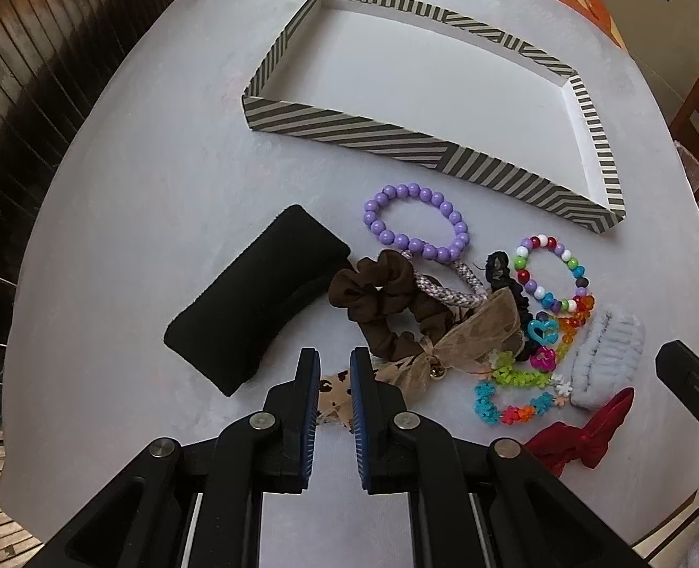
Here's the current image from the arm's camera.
depth at the spot at pixel (x=551, y=156) (centimeters)	25.6
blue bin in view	false
leopard-print ribbon visible	true
